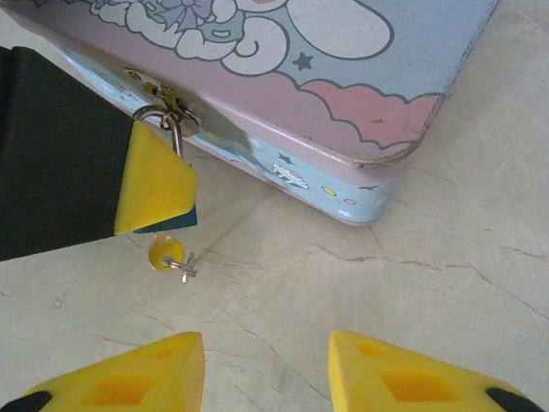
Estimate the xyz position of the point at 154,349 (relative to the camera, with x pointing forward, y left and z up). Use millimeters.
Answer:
(80, 26, -31)

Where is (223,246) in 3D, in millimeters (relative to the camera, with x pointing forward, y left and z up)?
(186, 25, -20)

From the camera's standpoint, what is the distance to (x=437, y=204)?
171mm

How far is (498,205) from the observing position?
0.543ft

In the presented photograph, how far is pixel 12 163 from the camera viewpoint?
0.314 feet

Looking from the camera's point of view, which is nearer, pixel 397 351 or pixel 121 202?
pixel 397 351

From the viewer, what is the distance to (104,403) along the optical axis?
7.1 centimetres

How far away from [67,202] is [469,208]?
15.8cm

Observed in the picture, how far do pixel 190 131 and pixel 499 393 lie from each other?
0.425 feet

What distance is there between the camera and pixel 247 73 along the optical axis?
0.111m

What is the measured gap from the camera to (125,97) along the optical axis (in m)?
0.169

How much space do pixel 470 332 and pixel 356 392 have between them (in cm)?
11.2

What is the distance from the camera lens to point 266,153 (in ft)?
0.432

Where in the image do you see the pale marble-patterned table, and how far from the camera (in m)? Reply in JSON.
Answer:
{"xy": [436, 294], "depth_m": 0.163}

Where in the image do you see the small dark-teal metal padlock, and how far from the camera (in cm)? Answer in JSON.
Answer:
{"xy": [175, 223], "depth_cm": 14.1}

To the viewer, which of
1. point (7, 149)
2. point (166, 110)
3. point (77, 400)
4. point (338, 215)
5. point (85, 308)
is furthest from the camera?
point (85, 308)

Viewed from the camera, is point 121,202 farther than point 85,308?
No

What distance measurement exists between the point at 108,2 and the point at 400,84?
0.101 meters

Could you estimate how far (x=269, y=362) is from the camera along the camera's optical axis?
0.169 meters

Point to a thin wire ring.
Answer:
[179, 265]
